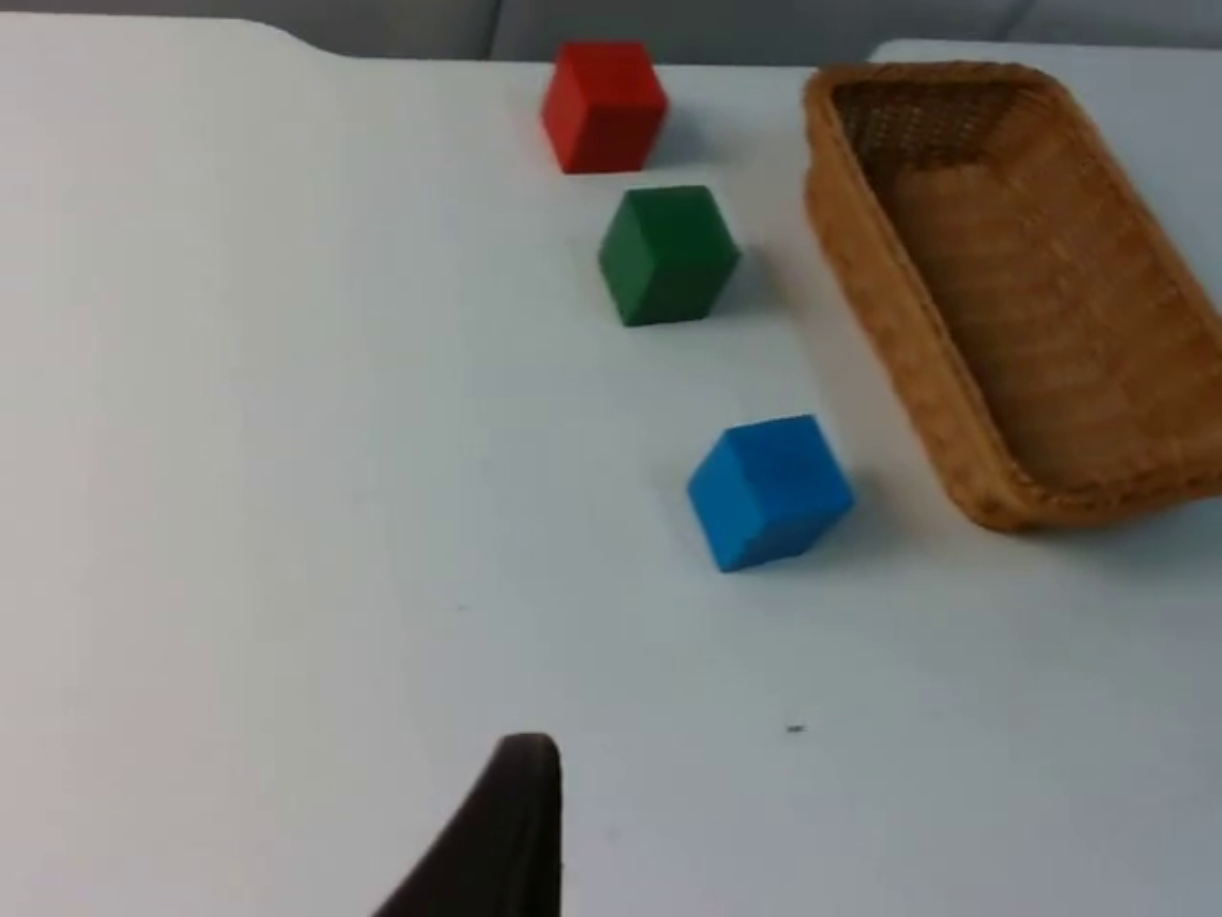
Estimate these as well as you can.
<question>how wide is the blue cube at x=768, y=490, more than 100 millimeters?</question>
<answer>No</answer>
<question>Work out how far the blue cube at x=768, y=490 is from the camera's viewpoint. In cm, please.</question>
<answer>52 centimeters</answer>
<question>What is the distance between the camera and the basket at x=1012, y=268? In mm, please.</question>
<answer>721 millimeters</answer>
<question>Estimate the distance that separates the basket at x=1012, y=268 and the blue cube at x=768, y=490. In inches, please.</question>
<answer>12 inches</answer>
